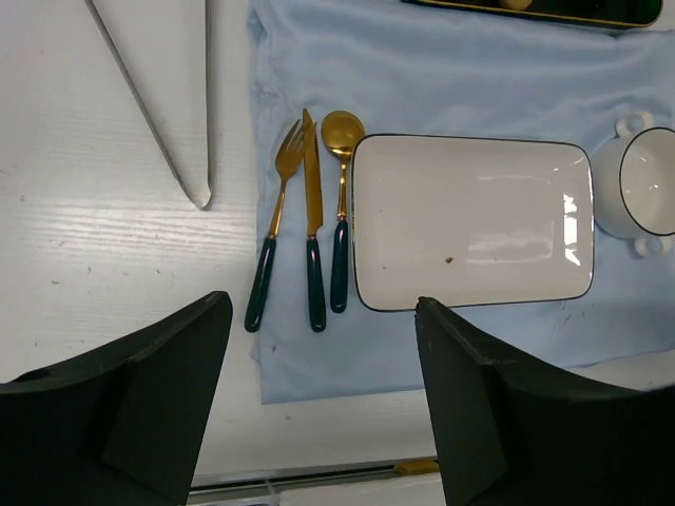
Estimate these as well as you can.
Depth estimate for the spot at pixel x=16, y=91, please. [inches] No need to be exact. 12 in from the camera.
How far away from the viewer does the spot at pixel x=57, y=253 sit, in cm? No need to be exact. The depth is 32 cm.
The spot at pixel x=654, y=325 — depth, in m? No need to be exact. It's roughly 0.46 m from the lens.
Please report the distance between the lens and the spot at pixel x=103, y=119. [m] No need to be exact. About 0.33 m from the camera.
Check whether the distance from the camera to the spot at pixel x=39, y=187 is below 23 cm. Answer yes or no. No
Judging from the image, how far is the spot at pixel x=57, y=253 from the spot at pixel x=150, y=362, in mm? My estimate is 292 mm.
